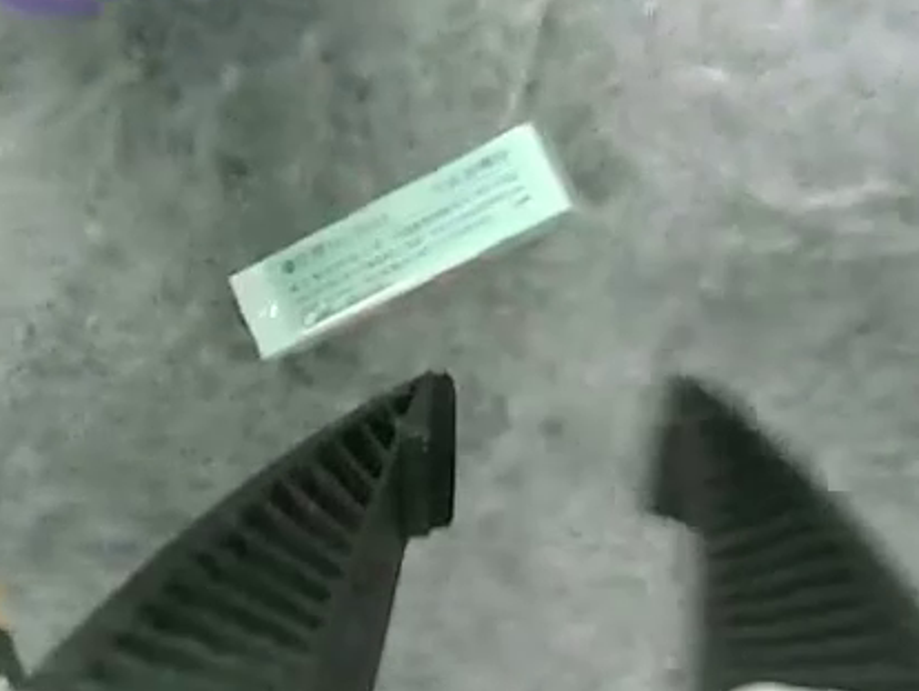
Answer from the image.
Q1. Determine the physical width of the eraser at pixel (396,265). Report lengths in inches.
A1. I'd estimate 0.7 in.

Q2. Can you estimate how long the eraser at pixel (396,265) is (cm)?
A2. About 6.4 cm.

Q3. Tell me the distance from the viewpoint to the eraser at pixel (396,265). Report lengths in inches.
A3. About 7.0 in from the camera.

